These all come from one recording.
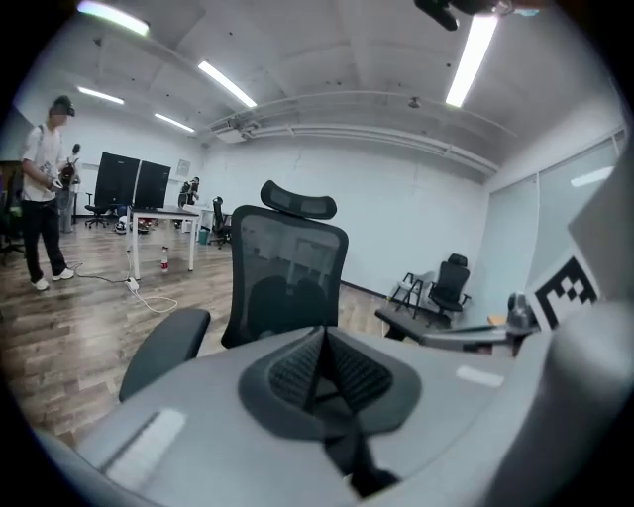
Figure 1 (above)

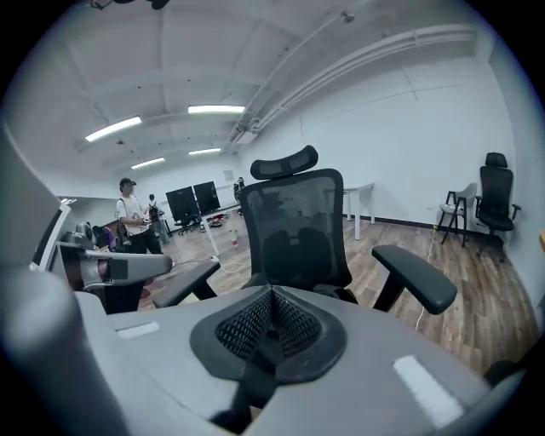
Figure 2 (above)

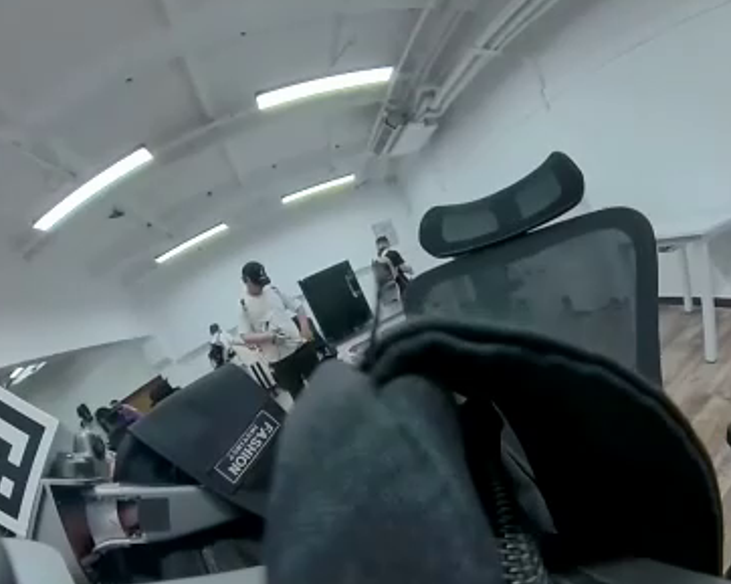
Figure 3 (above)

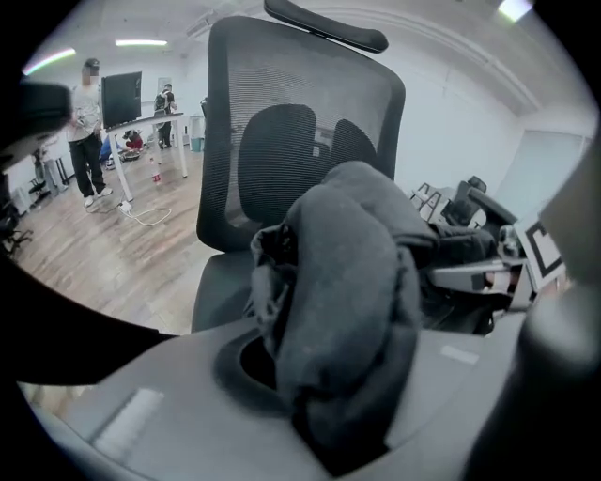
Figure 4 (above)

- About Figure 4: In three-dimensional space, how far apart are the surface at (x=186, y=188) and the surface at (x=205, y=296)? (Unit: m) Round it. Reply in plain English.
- The distance separating the surface at (x=186, y=188) and the surface at (x=205, y=296) is roughly 1.6 m.
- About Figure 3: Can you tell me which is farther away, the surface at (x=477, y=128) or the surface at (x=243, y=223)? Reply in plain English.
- Depth comparison of the surface at (x=477, y=128) and the surface at (x=243, y=223): the farther is the surface at (x=243, y=223).
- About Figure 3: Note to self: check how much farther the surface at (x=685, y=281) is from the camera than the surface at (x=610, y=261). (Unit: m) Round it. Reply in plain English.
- The range offset of the surface at (x=685, y=281) beyond the surface at (x=610, y=261) is 1.1 m.
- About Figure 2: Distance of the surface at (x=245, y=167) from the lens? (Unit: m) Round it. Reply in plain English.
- The photo places the surface at (x=245, y=167) at a depth of 5.8 m.
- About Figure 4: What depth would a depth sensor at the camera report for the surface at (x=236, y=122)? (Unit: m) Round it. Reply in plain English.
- The depth of the surface at (x=236, y=122) is 0.2 m.
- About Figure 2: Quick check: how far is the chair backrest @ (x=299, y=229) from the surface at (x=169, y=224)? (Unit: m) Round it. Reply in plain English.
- The distance separating the chair backrest @ (x=299, y=229) and the surface at (x=169, y=224) is roughly 6.0 m.
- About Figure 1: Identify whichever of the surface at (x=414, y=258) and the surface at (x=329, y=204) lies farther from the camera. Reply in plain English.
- Depth comparison of the surface at (x=414, y=258) and the surface at (x=329, y=204): the farther is the surface at (x=414, y=258).
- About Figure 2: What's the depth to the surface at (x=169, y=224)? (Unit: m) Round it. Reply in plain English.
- The estimated depth of the surface at (x=169, y=224) from the camera is 4.6 m.
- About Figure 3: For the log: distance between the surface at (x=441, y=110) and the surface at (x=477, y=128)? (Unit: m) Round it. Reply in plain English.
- Straight-line distance, the surface at (x=441, y=110) to the surface at (x=477, y=128): 0.5 m.
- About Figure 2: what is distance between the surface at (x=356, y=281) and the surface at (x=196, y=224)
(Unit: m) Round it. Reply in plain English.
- The estimated distance from the surface at (x=196, y=224) to the surface at (x=356, y=281) is 5.6 m.
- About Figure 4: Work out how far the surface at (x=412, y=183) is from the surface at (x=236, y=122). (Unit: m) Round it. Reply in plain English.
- The straight-line distance between the surface at (x=412, y=183) and the surface at (x=236, y=122) is 2.7 m.
